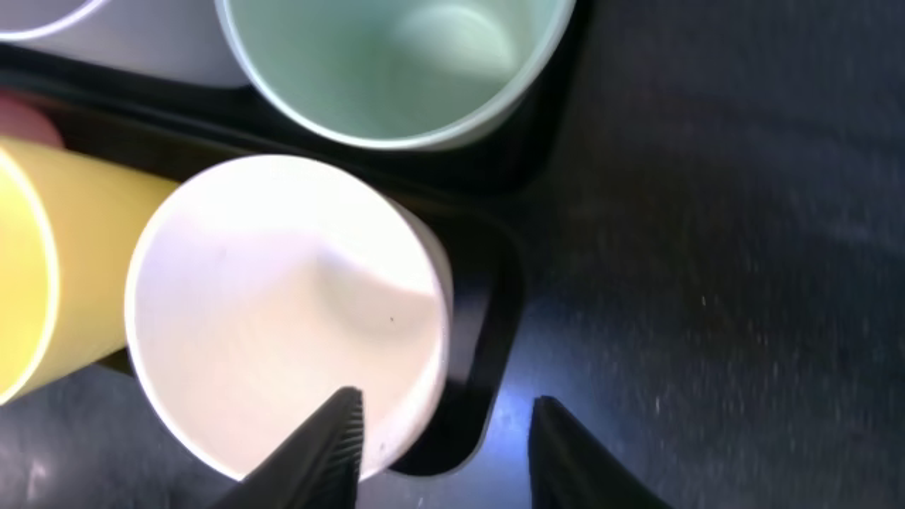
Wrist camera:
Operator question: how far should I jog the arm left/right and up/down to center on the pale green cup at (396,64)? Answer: 2.3 centimeters to the left, then 5.5 centimeters up
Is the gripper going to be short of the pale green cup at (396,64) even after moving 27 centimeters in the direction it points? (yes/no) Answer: No
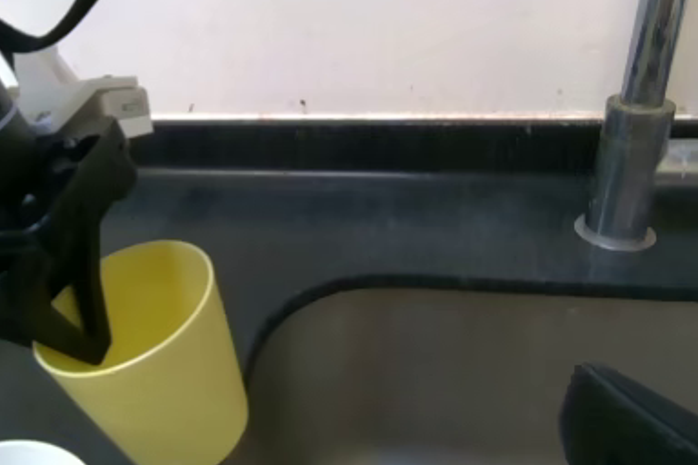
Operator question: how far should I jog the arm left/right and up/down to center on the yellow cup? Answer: 4.6 centimeters to the left, then 8.5 centimeters down
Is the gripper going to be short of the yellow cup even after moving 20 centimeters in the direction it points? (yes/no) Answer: No
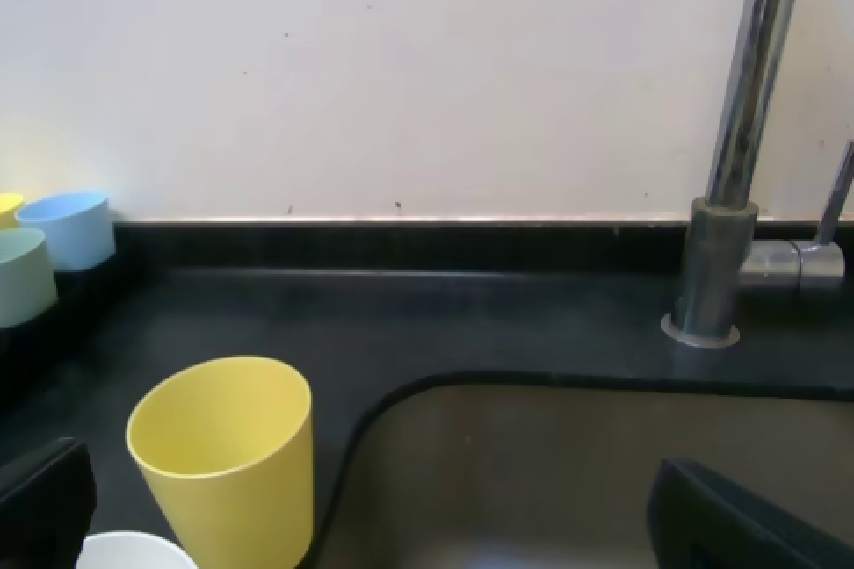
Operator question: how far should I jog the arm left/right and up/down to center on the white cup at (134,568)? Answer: 8.1 centimeters to the left, then 9.8 centimeters down
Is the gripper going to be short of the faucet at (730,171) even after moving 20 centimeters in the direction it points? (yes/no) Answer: Yes
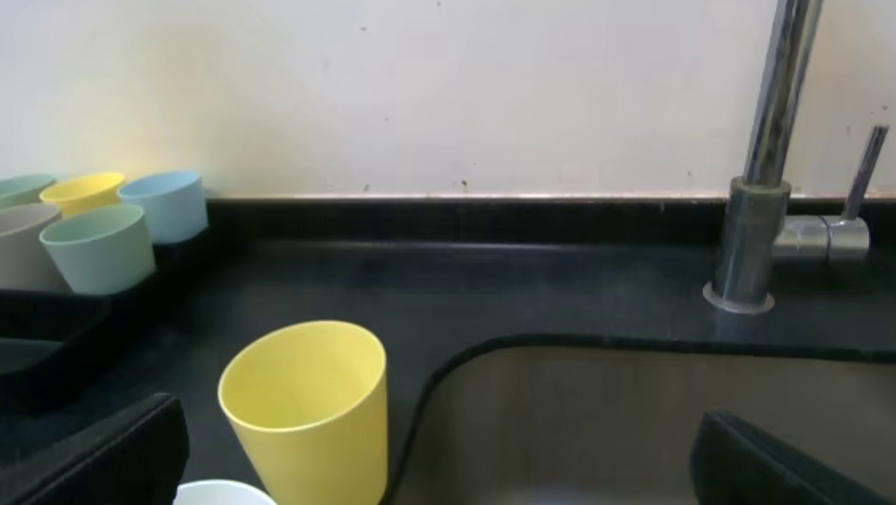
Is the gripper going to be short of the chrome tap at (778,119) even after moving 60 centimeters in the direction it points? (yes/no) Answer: No
